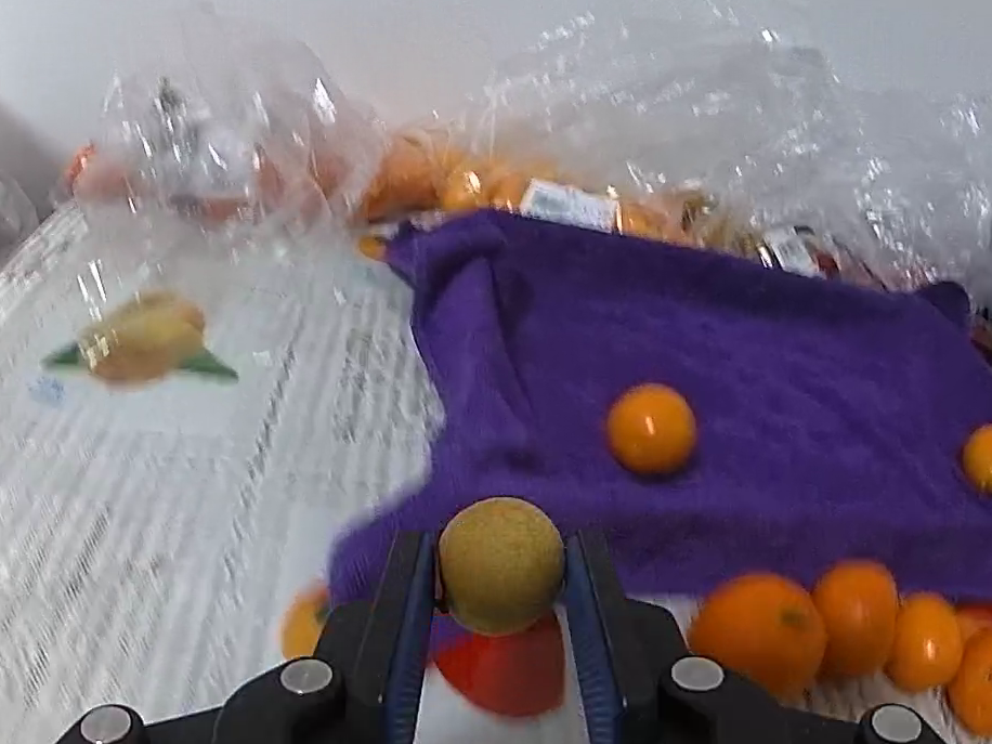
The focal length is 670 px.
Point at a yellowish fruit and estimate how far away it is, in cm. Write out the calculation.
Position in the image: (498, 549)
Edges: (492, 498), (512, 633)
Span in the image = √((512 - 492)² + (633 - 498)²) = 136 px
True span ≈ 2.5 cm
Depth = focal length × true span / span in the image = 670 × 2.5 / 136 = 12.3 cm
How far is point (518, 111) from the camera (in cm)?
42.0
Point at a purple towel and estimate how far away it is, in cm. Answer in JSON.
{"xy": [835, 403], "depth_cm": 32.4}
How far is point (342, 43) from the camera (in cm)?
43.4
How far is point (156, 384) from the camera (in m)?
0.242
